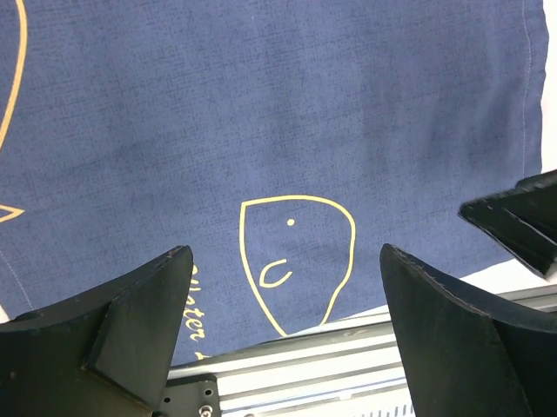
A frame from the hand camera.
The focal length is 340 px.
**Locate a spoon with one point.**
I can't tell, because I don't see any spoon.

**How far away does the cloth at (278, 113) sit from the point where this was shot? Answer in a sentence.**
In this image, the depth of the cloth at (278, 113) is roughly 292 mm.

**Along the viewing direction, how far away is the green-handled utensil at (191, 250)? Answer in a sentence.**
I can't tell, because I don't see any green-handled utensil.

